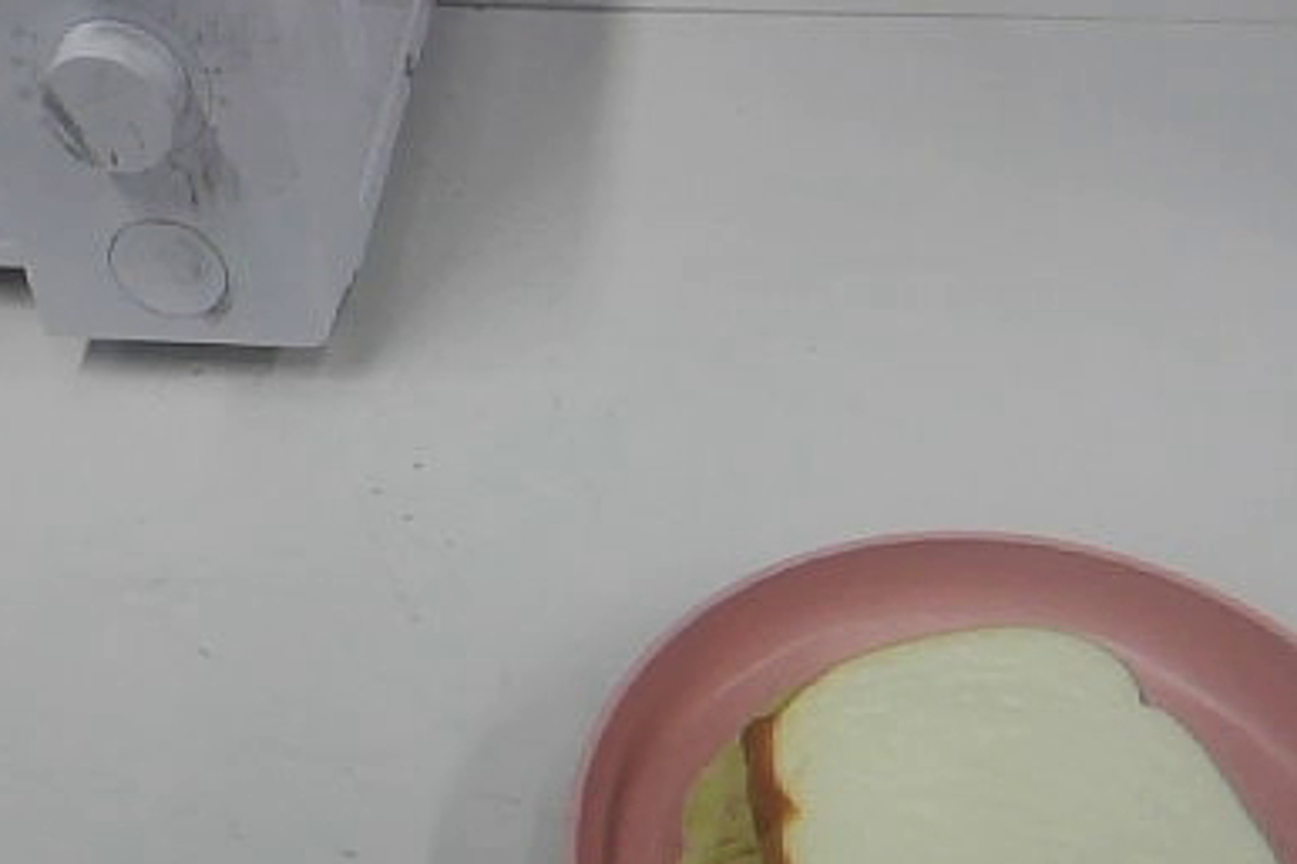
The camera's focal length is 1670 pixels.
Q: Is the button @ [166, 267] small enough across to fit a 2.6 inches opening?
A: Yes.
